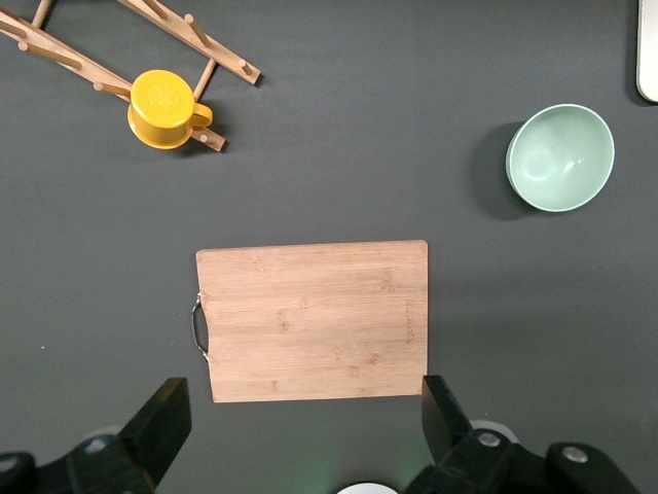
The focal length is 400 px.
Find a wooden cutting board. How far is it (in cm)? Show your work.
Position in the image: (309, 321)
Edges: (207, 326), (427, 317)
Span in pixels = sqrt((427 - 207)^2 + (326 - 317)^2) = 220 px
Physical span: about 32.5 cm
Distance = focal length * physical span / span in pixels = 400 * 32.5 / 220 = 59.1 cm
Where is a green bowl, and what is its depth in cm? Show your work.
Position in the image: (560, 154)
Edges: (526, 122), (596, 193)
Span in pixels = sqrt((596 - 526)^2 + (193 - 122)^2) = 100 px
Physical span: about 13.0 cm
Distance = focal length * physical span / span in pixels = 400 * 13.0 / 100 = 52.0 cm
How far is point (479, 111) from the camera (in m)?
0.545
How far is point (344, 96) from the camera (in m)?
0.540
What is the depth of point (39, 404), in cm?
62.4
